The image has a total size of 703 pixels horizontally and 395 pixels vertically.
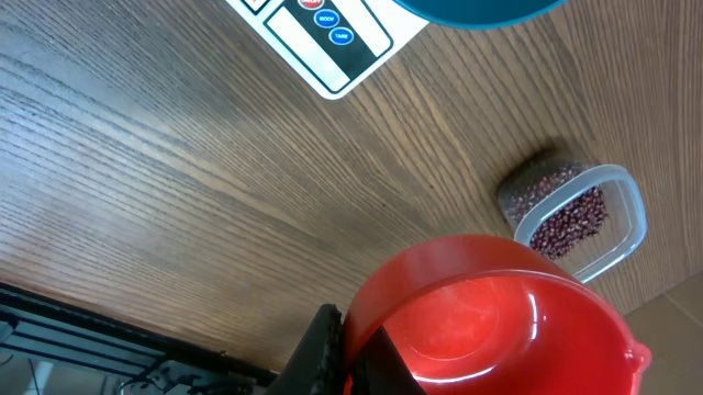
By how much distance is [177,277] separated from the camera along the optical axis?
0.342m

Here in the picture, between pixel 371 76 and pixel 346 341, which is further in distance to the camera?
pixel 371 76

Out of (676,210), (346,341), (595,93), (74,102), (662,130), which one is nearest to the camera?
(346,341)

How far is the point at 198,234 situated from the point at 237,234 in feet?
0.111

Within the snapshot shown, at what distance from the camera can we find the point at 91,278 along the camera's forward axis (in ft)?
1.043

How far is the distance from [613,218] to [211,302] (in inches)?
17.46

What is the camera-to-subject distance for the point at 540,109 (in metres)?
0.332

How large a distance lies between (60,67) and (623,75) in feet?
1.480

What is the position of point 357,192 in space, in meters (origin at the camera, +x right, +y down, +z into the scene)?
(0.005, -0.005, 0.335)

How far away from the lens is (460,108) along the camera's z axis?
1.015ft

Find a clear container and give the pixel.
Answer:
(628, 224)

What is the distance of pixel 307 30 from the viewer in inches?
8.87

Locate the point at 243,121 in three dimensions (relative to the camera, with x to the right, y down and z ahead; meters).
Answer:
(-0.082, -0.058, 0.268)

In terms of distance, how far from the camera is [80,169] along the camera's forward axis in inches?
10.17

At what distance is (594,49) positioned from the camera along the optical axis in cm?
30.8

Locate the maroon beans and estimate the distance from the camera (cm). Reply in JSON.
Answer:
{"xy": [569, 219], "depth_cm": 36.7}

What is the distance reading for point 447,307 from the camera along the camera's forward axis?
9.4cm

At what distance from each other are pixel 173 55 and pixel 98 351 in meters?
0.302

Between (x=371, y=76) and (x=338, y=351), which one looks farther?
(x=371, y=76)
